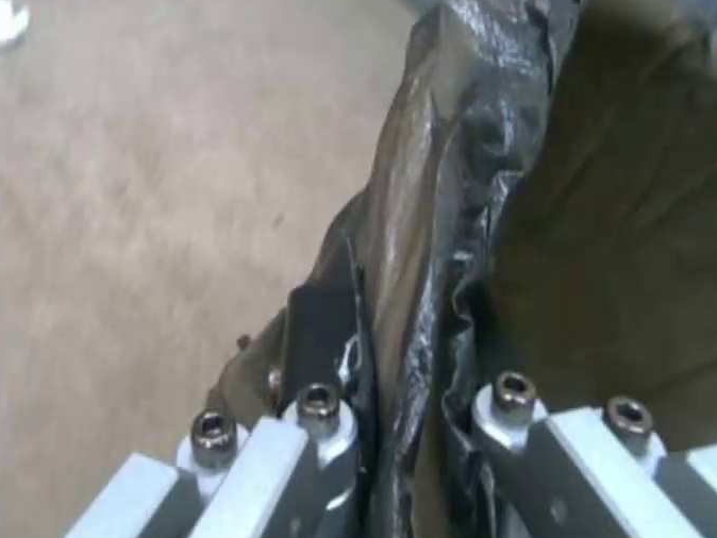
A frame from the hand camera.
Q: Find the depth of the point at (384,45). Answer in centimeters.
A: 89.6 centimeters
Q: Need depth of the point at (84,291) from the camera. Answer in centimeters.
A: 43.9 centimeters
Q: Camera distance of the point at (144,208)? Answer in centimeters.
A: 51.1 centimeters
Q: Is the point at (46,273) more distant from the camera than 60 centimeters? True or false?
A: false
